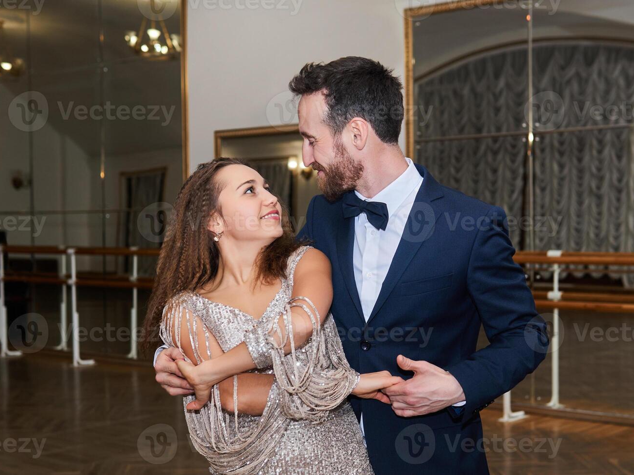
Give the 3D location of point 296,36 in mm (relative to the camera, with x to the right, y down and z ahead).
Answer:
(-175, -1726, 5934)

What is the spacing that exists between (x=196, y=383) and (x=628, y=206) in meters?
4.04

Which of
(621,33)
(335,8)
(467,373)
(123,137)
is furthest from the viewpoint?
(123,137)

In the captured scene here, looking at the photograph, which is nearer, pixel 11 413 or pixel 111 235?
pixel 11 413

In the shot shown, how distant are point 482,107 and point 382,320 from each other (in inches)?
153

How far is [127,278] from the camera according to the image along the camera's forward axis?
7051 millimetres

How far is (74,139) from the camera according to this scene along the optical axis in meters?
7.42

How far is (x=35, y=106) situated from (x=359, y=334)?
705cm

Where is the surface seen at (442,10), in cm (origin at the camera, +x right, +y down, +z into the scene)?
(95, -173, 525)

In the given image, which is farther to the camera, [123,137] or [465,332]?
[123,137]

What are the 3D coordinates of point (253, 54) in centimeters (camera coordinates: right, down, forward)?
(-57, -166, 625)

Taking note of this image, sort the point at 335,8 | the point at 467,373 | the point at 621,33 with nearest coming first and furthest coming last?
the point at 467,373 → the point at 621,33 → the point at 335,8

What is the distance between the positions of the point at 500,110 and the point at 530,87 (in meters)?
0.27

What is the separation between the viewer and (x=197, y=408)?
160 cm

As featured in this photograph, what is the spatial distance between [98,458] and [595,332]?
352 centimetres

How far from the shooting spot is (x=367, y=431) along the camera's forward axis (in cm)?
173

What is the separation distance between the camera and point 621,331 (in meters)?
4.84

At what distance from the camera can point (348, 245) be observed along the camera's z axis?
1784 mm

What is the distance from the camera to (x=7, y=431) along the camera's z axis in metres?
4.53

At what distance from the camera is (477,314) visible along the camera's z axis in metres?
1.77

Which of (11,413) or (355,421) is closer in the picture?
(355,421)

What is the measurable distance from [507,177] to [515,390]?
1.57 meters

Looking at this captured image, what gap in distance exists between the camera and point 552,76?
16.2ft
